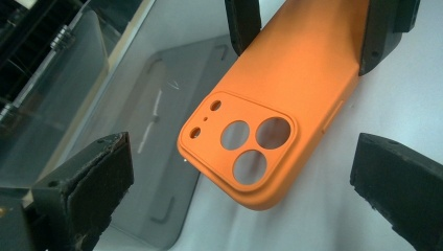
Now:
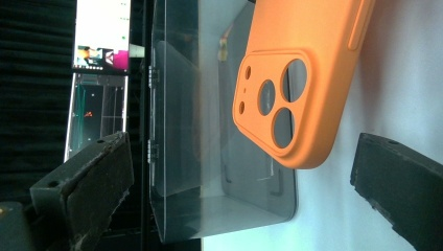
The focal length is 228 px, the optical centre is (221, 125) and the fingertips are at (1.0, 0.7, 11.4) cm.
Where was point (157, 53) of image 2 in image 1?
[82, 20]
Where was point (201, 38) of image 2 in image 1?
[131, 32]
